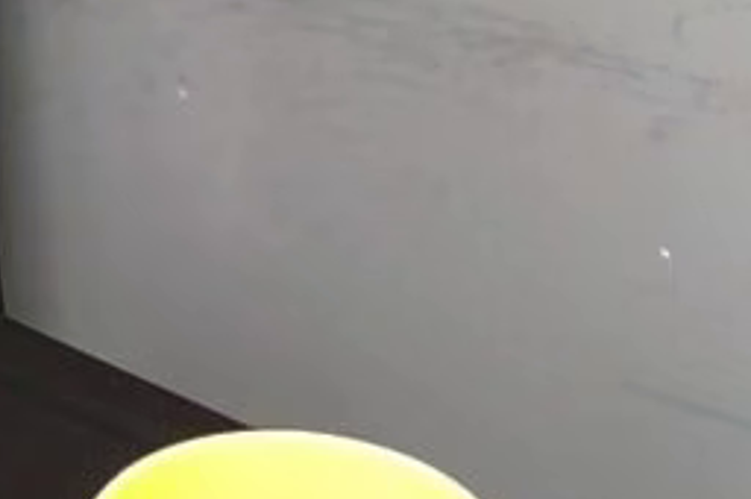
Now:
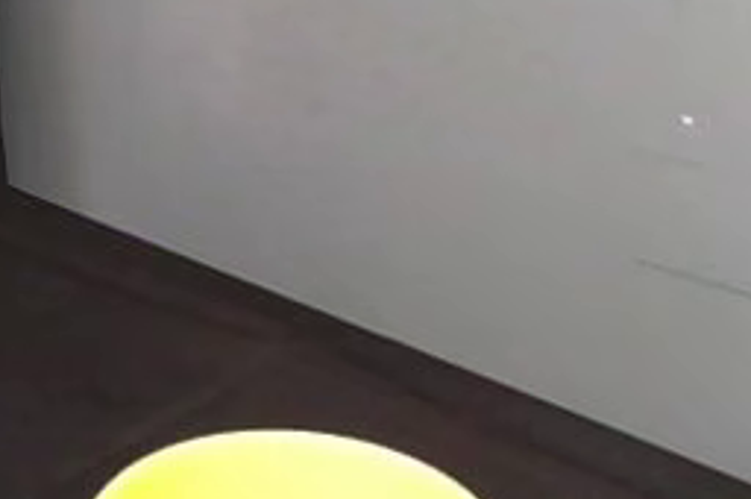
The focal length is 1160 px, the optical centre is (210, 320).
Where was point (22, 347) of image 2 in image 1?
[25, 497]
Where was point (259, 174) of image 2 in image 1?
[257, 292]
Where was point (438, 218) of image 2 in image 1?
[429, 339]
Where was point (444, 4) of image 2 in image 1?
[430, 137]
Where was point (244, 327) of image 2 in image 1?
hidden
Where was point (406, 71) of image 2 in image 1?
[395, 199]
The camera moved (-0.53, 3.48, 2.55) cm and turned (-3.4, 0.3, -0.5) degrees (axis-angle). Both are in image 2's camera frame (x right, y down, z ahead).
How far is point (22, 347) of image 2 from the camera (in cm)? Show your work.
Same point in image 1: (25, 497)
Lens distortion: small
Without the rotation = (25, 497) rotated by (3.4, -0.3, 0.5) degrees = (19, 426)
Disparity in y = 426 - 347 = 79 px
Pixels from centre = 426 - 320 = 106 px
Depth = (focal length * move down - pixels from centre * move ahead) / disparity = (1160 * 3.48 - 106 * 2.55) / 79 = (4036.8 - 270.3) / 79 = 3766.5 / 79 = 47.7 cm
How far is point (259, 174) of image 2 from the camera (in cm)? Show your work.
Same point in image 1: (257, 292)
Lens distortion: small
Without the rotation = (257, 292) rotated by (3.4, -0.3, 0.5) degrees = (252, 223)
Disparity in y = 223 - 174 = 49 px
Pixels from centre = 223 - 320 = -97 px
Depth = (focal length * move down - pixels from centre * move ahead) / disparity = (1160 * 3.48 - (-97) * 2.55) / 49 = (4036.8 - (-247.35)) / 49 = 4284.15 / 49 = 87.4 cm
